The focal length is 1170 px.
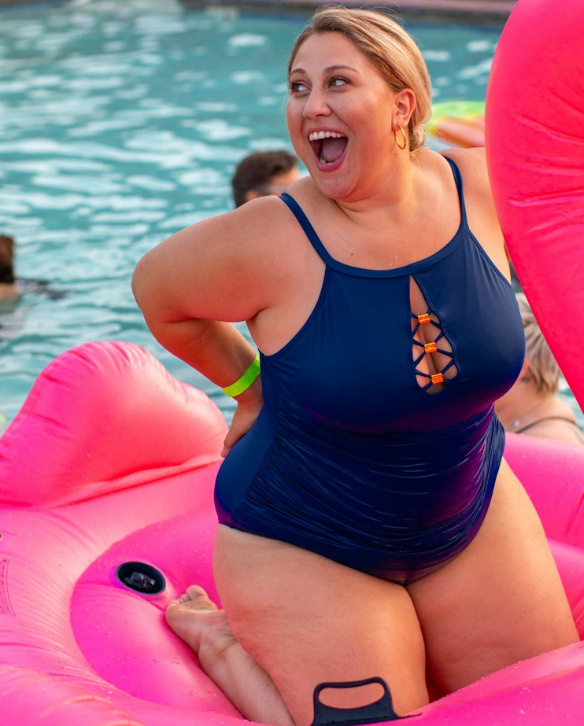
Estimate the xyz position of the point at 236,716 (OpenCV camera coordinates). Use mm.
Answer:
(-103, 658, 2171)

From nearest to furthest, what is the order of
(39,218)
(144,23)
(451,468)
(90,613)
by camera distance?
1. (451,468)
2. (90,613)
3. (39,218)
4. (144,23)

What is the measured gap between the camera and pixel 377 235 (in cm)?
198

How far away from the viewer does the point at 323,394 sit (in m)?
1.91

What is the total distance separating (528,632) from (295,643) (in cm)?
44

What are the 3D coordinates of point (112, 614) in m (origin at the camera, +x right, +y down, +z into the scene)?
(-0.37, 0.52, 2.42)

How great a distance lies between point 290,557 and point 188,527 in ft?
2.50

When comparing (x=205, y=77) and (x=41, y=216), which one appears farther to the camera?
(x=205, y=77)

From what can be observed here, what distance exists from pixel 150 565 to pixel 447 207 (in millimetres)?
1119

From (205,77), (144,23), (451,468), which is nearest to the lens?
(451,468)

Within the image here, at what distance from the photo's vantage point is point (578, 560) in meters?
2.52

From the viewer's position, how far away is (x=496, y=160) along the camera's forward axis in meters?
1.79

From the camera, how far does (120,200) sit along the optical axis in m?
6.80

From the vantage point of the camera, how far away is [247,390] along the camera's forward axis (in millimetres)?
2274

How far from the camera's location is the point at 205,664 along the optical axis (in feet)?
7.68

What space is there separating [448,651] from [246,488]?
1.57ft

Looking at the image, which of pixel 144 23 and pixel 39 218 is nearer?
pixel 39 218

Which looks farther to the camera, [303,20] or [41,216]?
[303,20]

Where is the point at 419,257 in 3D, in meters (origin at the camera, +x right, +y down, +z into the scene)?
(0.21, -0.18, 1.97)

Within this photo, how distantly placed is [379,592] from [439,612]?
146 mm

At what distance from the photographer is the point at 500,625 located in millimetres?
2120

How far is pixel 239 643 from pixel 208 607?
0.91ft

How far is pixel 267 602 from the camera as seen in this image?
204 centimetres
